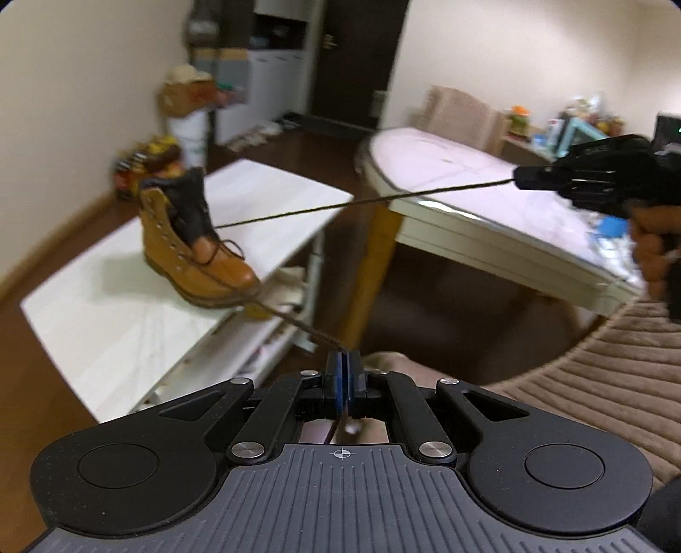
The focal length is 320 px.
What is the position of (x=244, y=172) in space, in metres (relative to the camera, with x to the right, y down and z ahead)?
(-0.290, -0.325, 0.895)

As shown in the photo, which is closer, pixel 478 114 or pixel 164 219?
pixel 164 219

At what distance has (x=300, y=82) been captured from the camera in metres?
3.03

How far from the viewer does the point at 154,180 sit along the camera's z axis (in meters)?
0.49

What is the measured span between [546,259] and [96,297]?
105.9 cm

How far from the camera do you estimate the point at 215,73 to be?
7.057 ft

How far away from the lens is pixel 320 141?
290.1 cm

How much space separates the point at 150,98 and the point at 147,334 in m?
2.12

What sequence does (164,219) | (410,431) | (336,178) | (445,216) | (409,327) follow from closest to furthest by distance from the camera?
(410,431), (164,219), (445,216), (409,327), (336,178)

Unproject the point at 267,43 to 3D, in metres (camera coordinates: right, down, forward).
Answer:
(-0.727, -2.346, 2.457)

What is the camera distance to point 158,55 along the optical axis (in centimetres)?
153.1

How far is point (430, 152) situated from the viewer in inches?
41.03

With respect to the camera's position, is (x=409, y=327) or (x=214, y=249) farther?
(x=409, y=327)

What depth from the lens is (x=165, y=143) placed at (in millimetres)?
1788

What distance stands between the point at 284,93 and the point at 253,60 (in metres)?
0.75

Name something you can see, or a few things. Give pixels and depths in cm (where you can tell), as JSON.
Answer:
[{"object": "white bench", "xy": [127, 340], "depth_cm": 43.4}, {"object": "tan boot", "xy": [194, 251], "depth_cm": 50.0}, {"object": "dark shoelace", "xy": [298, 323]}, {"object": "white bucket", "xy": [187, 136], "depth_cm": 197.3}]

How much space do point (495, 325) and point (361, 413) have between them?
168.1 cm

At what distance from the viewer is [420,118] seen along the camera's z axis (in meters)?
1.87
